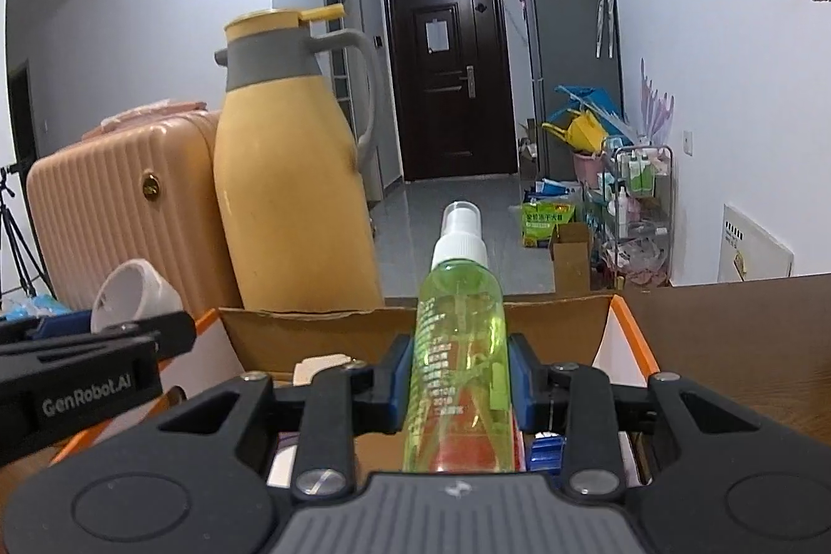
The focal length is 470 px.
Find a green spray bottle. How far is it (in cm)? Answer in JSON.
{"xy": [463, 342], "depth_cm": 12.7}
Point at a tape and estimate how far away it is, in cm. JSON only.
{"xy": [129, 294], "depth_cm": 17.9}
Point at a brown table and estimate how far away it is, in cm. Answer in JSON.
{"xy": [771, 358], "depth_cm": 31.7}
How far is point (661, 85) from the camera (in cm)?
182.8
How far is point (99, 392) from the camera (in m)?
0.09
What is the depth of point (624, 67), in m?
2.50
